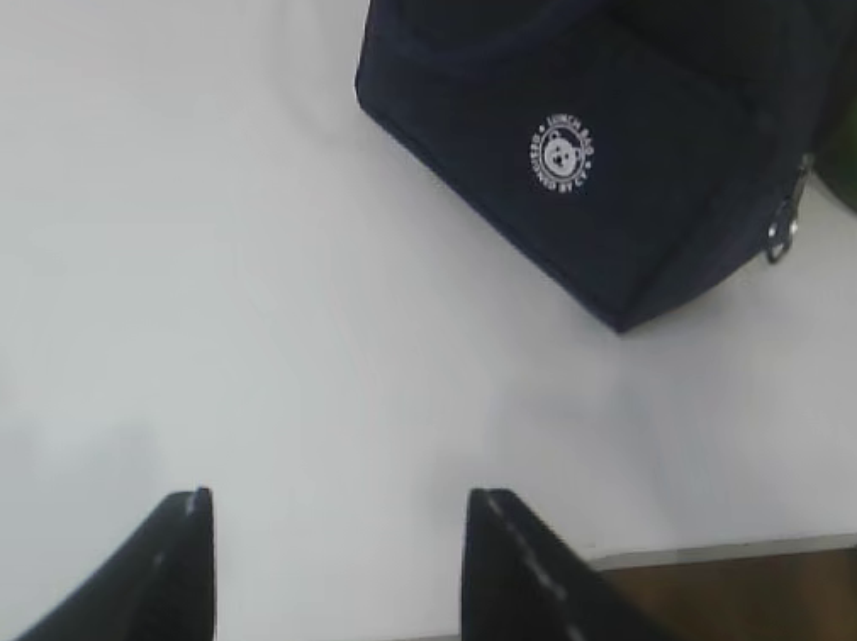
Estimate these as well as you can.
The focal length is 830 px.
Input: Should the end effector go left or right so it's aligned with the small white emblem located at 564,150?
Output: right
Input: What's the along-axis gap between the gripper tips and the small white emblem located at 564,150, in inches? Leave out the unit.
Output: 9.7
